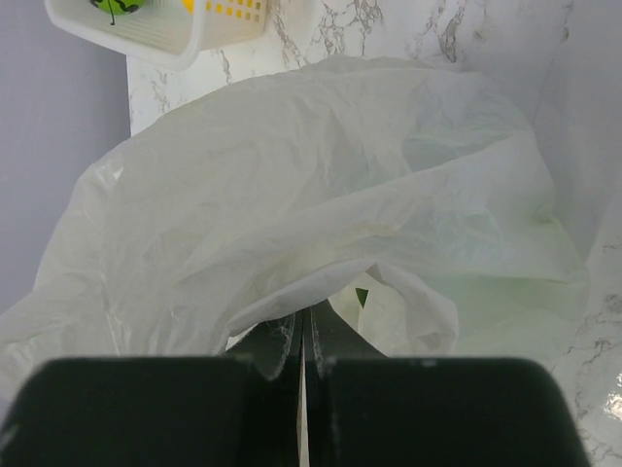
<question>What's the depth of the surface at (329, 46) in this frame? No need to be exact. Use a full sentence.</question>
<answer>Measured from the camera, the surface at (329, 46) is 34 centimeters away.</answer>
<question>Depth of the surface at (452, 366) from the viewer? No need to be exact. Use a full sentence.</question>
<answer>The estimated depth of the surface at (452, 366) from the camera is 3 centimeters.</answer>
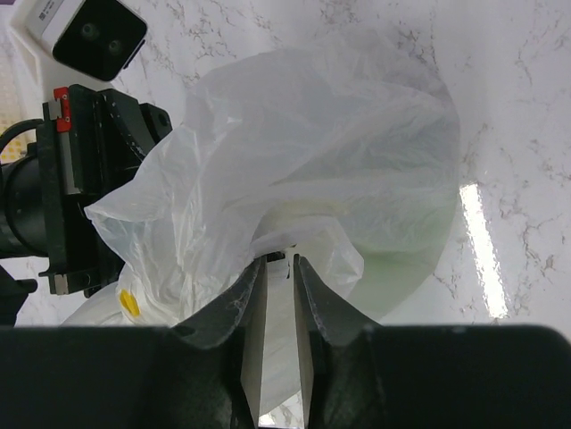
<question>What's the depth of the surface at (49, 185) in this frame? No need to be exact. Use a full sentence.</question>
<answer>Measured from the camera, the surface at (49, 185) is 16 centimeters away.</answer>
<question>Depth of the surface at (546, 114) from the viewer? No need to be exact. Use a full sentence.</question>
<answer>The estimated depth of the surface at (546, 114) from the camera is 28 centimeters.</answer>
